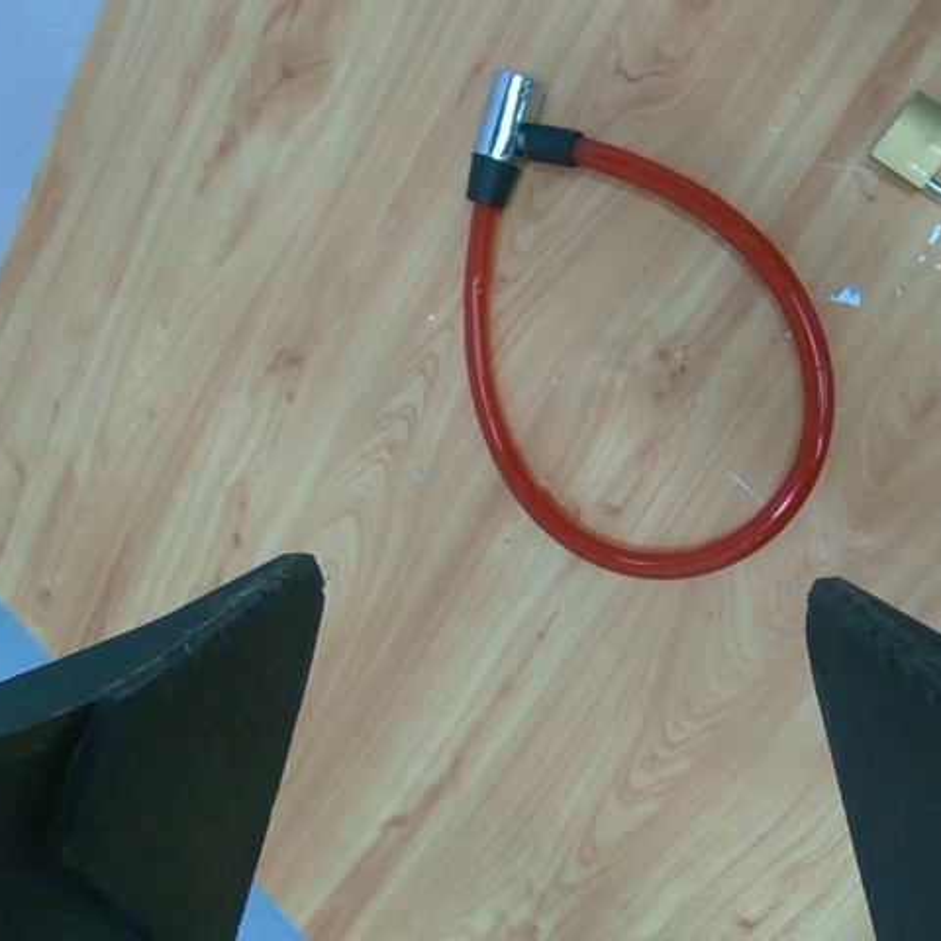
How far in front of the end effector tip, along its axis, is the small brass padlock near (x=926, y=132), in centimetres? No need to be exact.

24 cm

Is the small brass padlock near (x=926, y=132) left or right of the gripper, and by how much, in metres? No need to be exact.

0.14 m right

